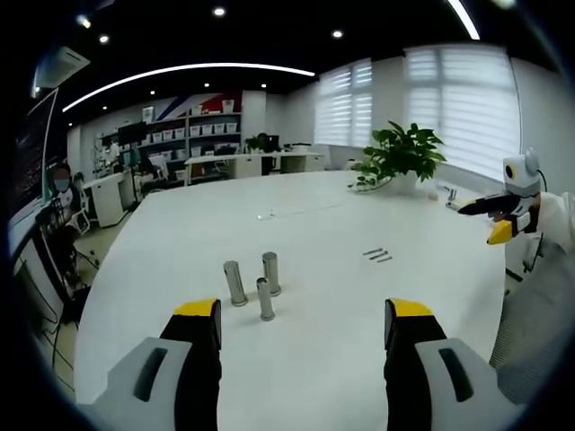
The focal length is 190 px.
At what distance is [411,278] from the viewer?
11.20 inches

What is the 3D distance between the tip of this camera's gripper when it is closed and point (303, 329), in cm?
11.6

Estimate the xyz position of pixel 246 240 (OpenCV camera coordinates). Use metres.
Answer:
(-0.116, 0.045, 0.400)

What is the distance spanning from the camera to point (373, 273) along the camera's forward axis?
0.304 metres

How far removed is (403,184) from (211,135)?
4.867m

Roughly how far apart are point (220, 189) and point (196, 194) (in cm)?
11.3

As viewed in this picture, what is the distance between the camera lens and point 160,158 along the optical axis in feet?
11.187

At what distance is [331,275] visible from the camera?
30.3cm

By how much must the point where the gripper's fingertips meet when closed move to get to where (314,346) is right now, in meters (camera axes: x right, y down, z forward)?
(0.012, 0.085, 0.065)

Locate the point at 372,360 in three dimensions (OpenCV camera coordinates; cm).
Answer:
(7.9, 15.6, 15.7)

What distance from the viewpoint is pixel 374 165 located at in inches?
31.96

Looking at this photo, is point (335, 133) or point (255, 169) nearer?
point (255, 169)

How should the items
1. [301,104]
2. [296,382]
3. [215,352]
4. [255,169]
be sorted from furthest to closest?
[301,104]
[255,169]
[296,382]
[215,352]

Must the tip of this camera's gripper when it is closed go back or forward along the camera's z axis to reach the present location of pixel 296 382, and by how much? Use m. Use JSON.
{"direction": "forward", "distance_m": 0.023}

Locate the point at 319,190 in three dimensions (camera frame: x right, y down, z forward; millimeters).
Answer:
(81, -121, 803)

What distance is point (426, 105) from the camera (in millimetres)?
1793

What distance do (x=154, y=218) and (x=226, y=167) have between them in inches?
153.27

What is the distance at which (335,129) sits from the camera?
3.474 metres

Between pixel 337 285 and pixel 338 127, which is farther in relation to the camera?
pixel 338 127

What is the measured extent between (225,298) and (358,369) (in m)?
0.197

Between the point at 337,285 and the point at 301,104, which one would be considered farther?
the point at 301,104

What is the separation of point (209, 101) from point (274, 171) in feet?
9.379

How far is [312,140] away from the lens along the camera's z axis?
13.752 feet

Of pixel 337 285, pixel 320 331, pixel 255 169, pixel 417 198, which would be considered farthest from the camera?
pixel 255 169

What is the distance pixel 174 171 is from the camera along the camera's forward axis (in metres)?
3.946

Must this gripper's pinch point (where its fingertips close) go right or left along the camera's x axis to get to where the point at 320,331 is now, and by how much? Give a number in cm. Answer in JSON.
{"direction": "right", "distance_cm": 2.1}

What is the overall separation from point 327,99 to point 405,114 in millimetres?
1983
